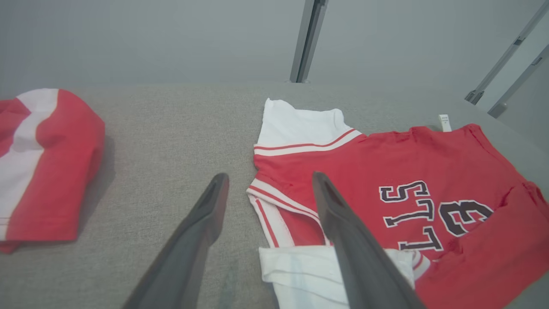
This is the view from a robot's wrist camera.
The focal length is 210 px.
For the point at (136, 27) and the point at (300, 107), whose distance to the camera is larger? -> point at (136, 27)
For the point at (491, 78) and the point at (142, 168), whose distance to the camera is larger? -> point at (491, 78)
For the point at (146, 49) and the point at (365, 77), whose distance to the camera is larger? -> point at (365, 77)
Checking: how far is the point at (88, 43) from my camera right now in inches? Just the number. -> 19.3
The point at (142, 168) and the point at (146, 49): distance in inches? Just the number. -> 19.1
